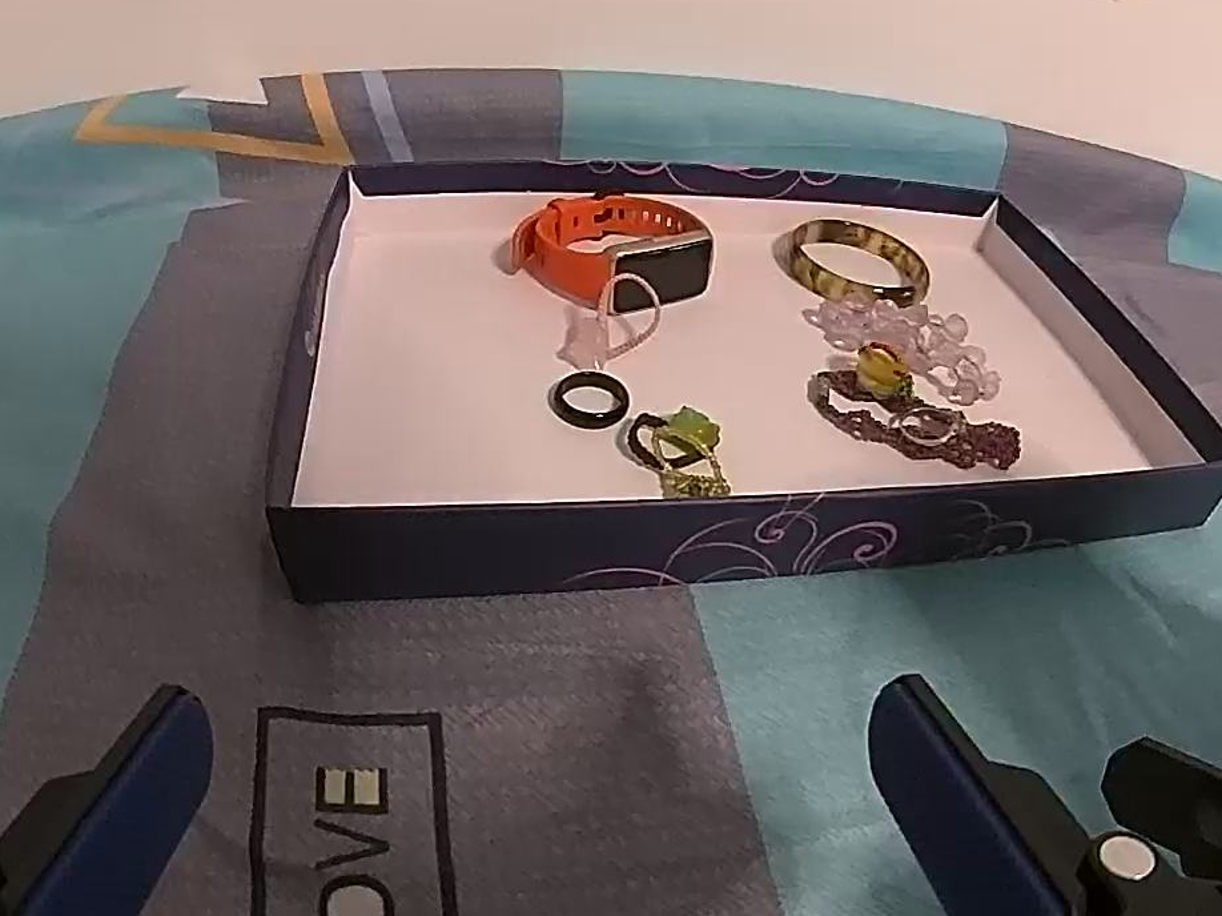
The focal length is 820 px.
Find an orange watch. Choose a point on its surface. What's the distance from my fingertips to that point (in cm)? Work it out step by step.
Where the fingertips would meet: at (535, 670), depth ≈ 13.1 cm
Orange watch: at (675, 249), depth ≈ 27.3 cm
Ahead = object depth − fingertip depth = 27.3 − 13.1 = 14.2 cm
Right of the fingertips ≈ 4.8 cm
Down from the fingertips ≈ -10.6 cm
Distance = √(ahead² + right² + down²) = √(14.2² + 4.8² + (-10.6)²) = 18.4 cm
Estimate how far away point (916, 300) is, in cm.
29.7
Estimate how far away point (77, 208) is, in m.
0.357
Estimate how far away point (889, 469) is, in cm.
23.1
